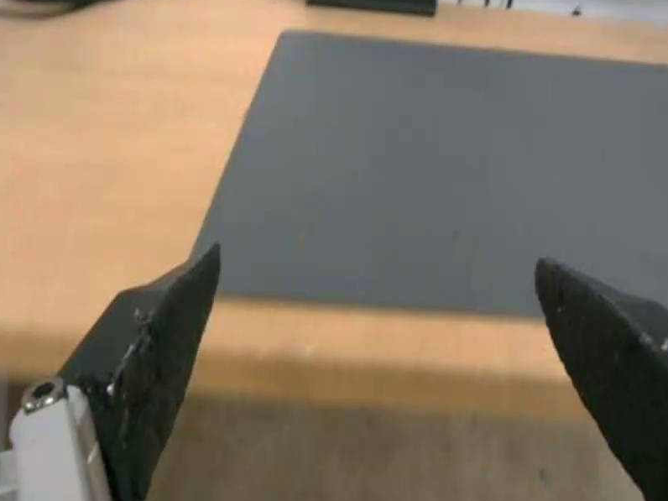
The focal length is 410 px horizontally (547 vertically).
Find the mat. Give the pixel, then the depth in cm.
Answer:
(487,161), 31.5 cm

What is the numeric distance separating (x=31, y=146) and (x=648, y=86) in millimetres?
612

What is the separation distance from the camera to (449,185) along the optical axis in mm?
287

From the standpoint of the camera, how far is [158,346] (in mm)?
92

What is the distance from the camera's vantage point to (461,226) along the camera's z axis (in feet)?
0.84

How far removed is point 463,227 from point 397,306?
0.250 ft

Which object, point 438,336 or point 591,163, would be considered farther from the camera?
point 591,163

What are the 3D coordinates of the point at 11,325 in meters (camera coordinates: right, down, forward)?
(-0.152, 0.027, 0.192)

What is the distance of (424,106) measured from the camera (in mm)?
385

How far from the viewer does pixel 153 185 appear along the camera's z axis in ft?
0.89

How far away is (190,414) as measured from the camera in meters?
1.07

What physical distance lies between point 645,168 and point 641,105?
137 mm

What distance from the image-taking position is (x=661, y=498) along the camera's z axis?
7.9 centimetres

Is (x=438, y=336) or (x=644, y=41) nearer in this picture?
(x=438, y=336)

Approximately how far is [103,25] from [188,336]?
1.705 ft

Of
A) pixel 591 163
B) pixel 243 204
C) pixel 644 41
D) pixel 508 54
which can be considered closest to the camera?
pixel 243 204

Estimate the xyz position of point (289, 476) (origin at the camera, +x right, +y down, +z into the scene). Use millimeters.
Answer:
(-106, 405, 959)

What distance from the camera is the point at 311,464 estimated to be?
98.0 cm
